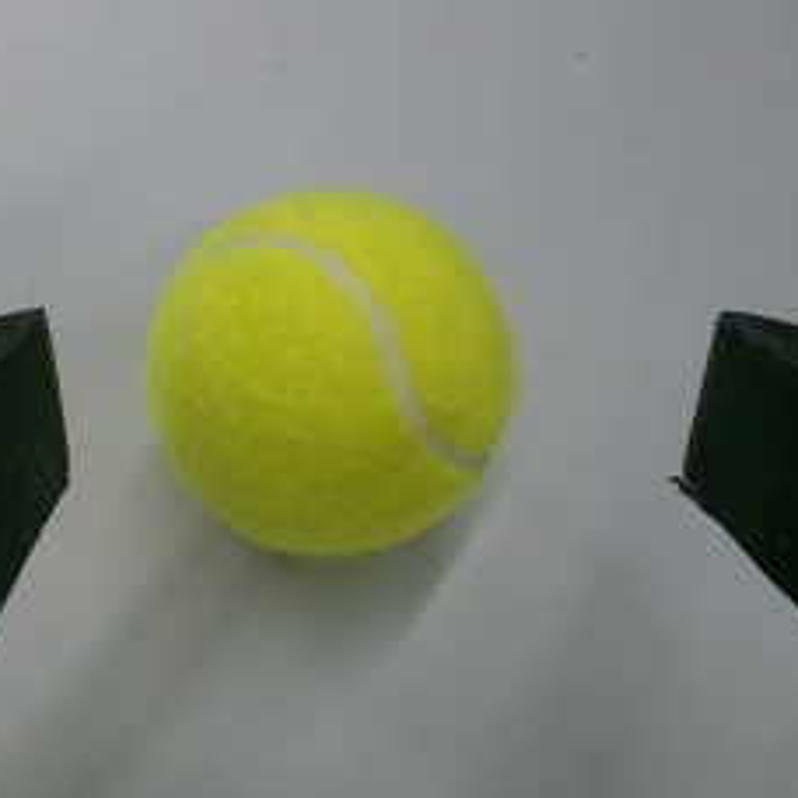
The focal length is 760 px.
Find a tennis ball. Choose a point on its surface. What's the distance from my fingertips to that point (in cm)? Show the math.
Where the fingertips would meet: at (361, 383), depth ≈ 10.8 cm
Tennis ball: at (330, 351), depth ≈ 11.2 cm
Ahead = object depth - fingertip depth = 11.2 - 10.8 = 0.4 cm
Right of the fingertips ≈ -0.4 cm
Down from the fingertips ≈ -0.5 cm
Total distance = sqrt(ahead^2 + right^2 + down^2) = sqrt(0.4^2 + (-0.4)^2 + (-0.5)^2) = 0.8 cm
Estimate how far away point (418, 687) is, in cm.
14.9
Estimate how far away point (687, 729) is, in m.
0.15
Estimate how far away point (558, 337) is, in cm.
19.7
